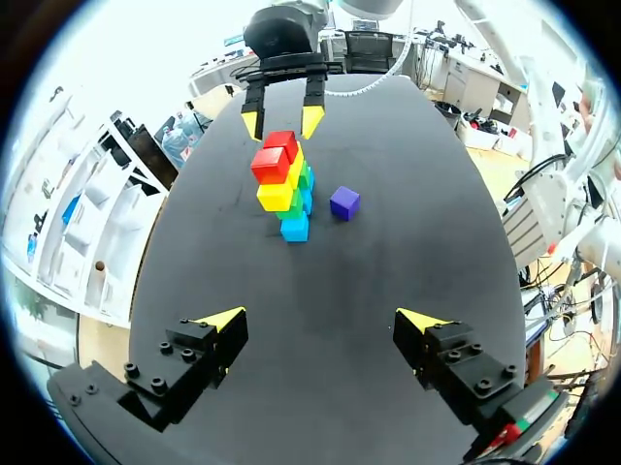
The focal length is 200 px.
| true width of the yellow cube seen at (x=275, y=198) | 3.8 cm. |
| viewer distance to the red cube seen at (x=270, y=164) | 19.2 cm. |
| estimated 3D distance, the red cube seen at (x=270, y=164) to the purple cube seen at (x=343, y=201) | 11.4 cm. |
